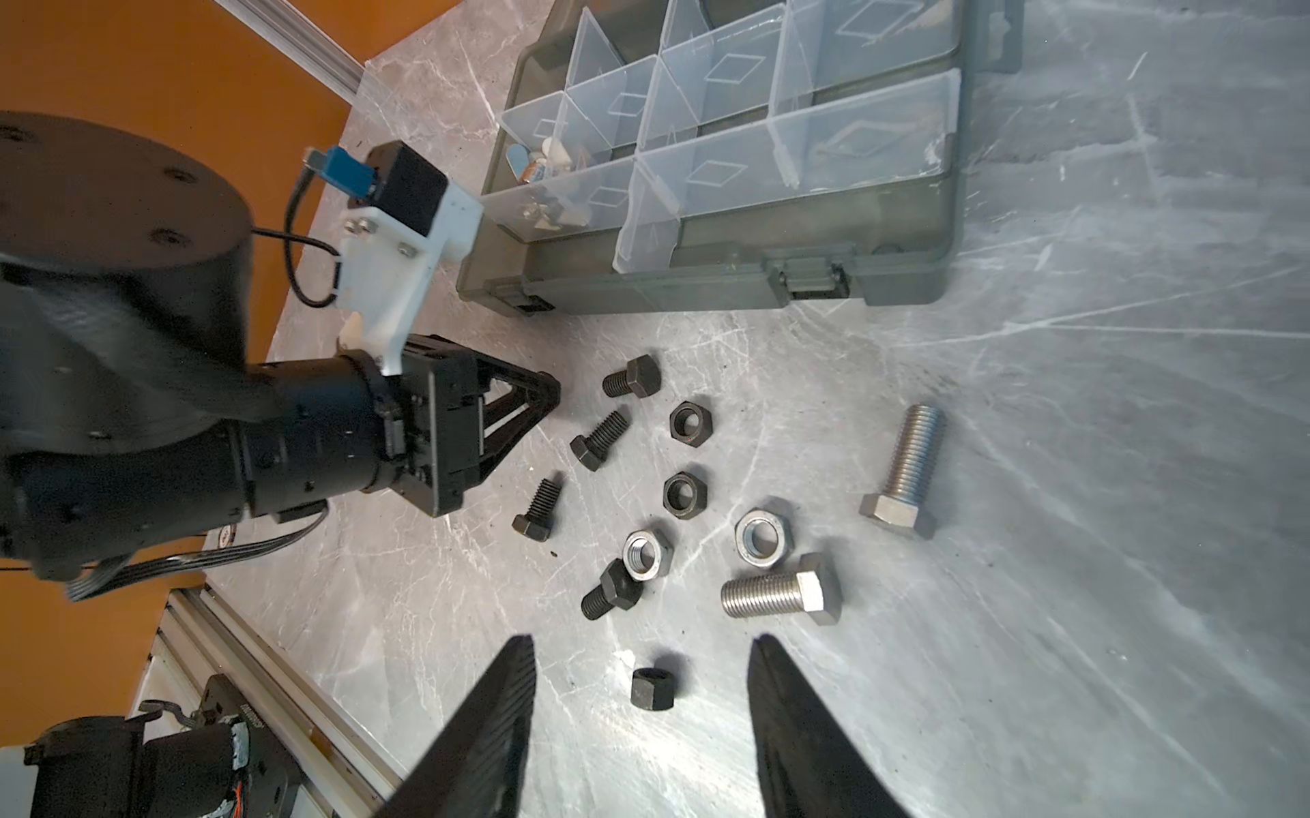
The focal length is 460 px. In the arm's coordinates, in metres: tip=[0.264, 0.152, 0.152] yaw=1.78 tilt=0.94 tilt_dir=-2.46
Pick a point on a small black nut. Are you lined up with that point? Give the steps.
Small black nut: pixel (652, 683)
Where the gripper would land, going straight down: (790, 609)
Gap right in the image ≈ -0.066 m
Gap up in the image ≈ -0.032 m
Image right, in the arm's axes = (cos(yaw), sin(yaw)) = (cos(1.78), sin(1.78)) = (-0.208, 0.978)
Image up, in the arm's axes = (-sin(yaw), cos(yaw)) = (-0.978, -0.208)
Move = gap right × image right + gap up × image up = -0.066 × (-0.208, 0.978) + (-0.032) × (-0.978, -0.208) = (0.045, -0.058) m
New position = tip + move = (0.264, 0.152) + (0.045, -0.058) = (0.309, 0.094) m
Distance to move = √(0.045² + (-0.058)²) = 0.073 m
Lined up (within 0.02 m)? 0.073 ≥ 0.02, so no
